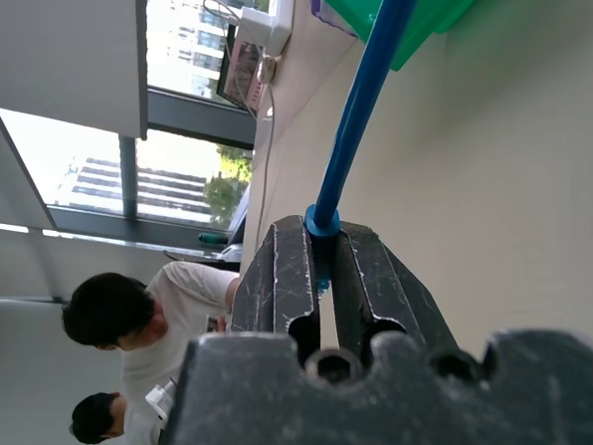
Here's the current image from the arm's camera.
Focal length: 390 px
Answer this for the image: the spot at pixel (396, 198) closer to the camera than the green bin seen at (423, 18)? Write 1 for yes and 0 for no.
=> 0
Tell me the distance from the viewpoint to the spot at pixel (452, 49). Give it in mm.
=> 219 mm
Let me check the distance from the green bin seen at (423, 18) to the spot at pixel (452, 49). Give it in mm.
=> 36 mm
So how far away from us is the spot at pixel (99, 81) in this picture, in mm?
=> 1008 mm
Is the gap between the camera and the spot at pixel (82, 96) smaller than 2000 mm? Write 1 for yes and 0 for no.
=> 1
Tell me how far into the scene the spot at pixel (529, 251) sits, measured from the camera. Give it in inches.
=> 5.9 in
